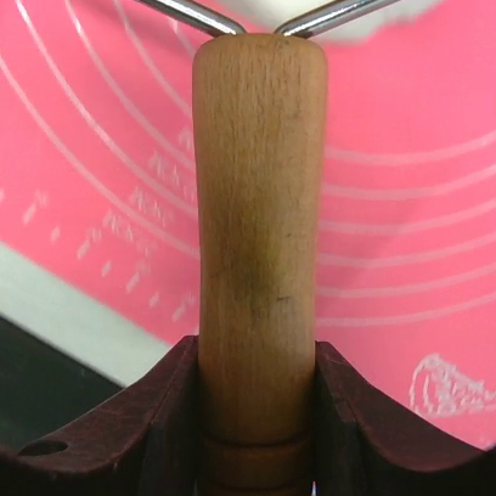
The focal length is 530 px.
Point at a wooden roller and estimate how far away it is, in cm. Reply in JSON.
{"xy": [260, 72], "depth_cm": 10.1}
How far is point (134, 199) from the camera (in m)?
0.164
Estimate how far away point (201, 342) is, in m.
0.124
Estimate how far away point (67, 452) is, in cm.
6.9
